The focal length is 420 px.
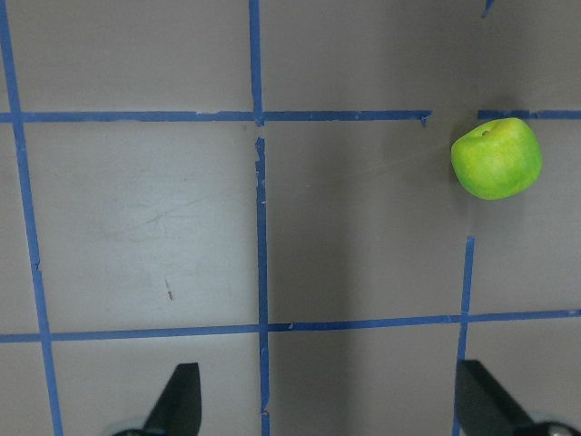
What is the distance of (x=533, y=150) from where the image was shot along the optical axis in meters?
0.397

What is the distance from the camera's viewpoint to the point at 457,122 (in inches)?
17.91

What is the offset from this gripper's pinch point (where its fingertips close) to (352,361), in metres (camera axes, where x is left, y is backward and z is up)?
(-0.059, -0.343, -0.111)

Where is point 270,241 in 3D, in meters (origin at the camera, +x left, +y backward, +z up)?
(0.025, -0.464, -0.024)

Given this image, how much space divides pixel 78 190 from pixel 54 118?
7.4cm

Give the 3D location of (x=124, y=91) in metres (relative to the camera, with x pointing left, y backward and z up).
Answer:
(0.167, -0.419, 0.128)

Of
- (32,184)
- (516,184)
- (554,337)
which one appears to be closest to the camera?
(516,184)

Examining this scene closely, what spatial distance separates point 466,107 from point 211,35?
276 mm

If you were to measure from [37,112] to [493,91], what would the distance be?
47.0 cm

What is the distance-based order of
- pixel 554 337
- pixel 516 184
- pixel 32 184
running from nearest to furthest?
pixel 516 184 → pixel 32 184 → pixel 554 337

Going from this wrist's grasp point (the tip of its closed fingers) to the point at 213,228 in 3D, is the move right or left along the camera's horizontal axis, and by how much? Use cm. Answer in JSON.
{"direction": "left", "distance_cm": 9.8}

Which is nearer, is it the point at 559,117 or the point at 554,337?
the point at 559,117

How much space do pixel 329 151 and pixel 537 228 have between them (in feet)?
0.861

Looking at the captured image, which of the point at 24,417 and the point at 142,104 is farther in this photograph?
the point at 24,417

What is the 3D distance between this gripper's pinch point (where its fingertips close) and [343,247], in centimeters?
31.7

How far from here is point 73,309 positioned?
460 mm

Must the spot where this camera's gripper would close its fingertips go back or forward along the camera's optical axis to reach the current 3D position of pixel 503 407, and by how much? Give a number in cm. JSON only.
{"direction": "back", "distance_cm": 4.7}

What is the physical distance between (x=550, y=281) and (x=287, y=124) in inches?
14.40

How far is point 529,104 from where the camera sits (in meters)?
0.458

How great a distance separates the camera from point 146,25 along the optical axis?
0.408m

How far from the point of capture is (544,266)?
19.69 inches

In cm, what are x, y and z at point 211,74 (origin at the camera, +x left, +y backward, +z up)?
(8.2, -42.2, 14.5)

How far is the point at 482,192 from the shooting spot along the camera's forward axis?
415mm

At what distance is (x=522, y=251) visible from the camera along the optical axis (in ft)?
1.620

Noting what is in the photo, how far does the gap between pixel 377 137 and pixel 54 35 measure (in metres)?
0.334

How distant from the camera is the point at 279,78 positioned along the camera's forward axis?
42.9cm

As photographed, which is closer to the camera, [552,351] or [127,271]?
[127,271]
